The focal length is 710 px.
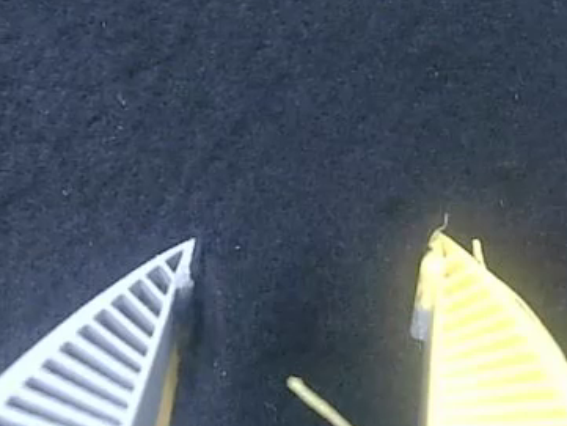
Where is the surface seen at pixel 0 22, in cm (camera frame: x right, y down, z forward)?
(-7.8, -5.3, 19.6)

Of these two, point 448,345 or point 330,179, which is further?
point 330,179

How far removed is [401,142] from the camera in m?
0.204

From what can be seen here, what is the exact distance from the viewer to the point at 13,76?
191 mm

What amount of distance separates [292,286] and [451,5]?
107 millimetres

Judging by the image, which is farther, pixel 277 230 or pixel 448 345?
pixel 277 230

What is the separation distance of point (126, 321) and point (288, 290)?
8.0 centimetres

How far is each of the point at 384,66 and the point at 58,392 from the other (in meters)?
0.148

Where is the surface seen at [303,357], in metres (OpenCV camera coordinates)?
(0.005, 0.035, 0.179)

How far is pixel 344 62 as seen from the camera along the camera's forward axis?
0.210m

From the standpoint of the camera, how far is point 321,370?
0.586 ft

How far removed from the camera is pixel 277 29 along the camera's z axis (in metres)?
0.210

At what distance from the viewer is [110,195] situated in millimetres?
185

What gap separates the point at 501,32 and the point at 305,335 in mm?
116

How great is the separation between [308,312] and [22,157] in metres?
0.083

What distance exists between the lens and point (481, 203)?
20.1 centimetres

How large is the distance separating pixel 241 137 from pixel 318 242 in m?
0.036

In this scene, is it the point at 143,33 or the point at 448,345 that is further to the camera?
the point at 143,33

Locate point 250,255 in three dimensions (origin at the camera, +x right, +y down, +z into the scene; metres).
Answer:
(-0.009, 0.011, 0.185)

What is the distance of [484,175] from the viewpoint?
20.4cm

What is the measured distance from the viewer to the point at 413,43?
0.711 ft
